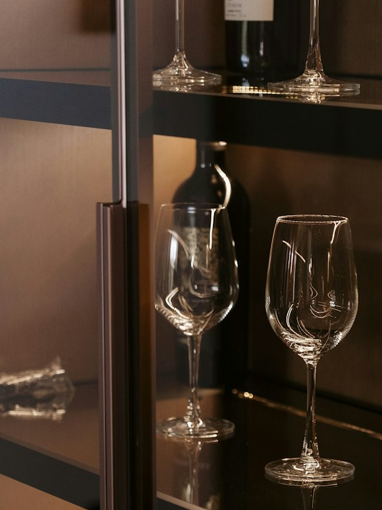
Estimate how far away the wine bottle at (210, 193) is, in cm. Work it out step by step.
Edges: (199, 141), (238, 385)
Physical span ~ 25.0 cm
Apparent span = sqrt((238 - 199)**2 + (385 - 141)**2) = 247 px
Focal length ~ 2420 px
Distance from the camera = focal length * physical span / apparent span = 2420 * 25.0 / 247 = 244.9 cm
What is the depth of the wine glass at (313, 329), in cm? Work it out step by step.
Edges: (310, 215), (310, 488)
Physical span ~ 23.9 cm
Apparent span = 488 - 215 = 273 px
Distance from the camera = focal length * physical span / apparent span = 2420 * 23.9 / 273 = 211.9 cm
